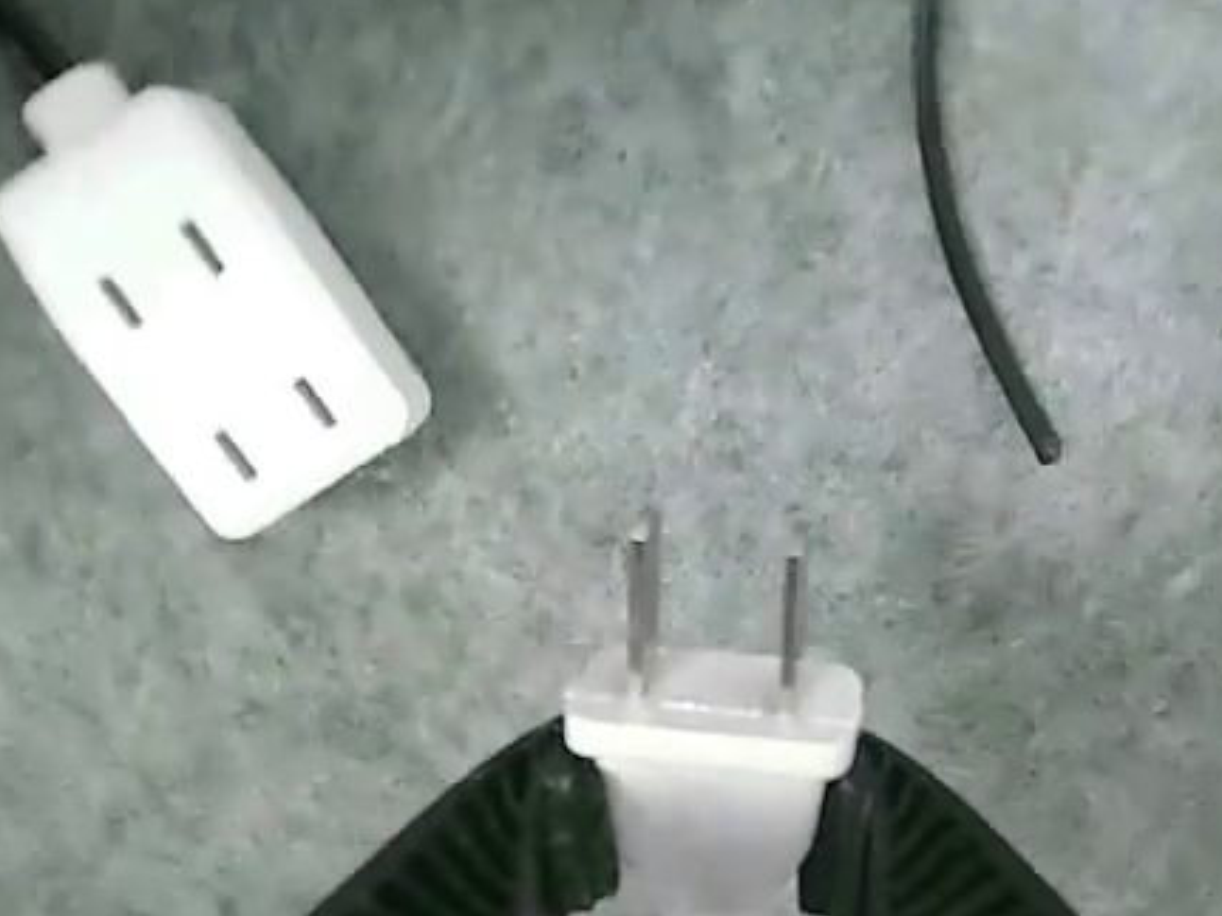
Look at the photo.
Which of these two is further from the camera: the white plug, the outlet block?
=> the outlet block
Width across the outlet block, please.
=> 1.3 inches
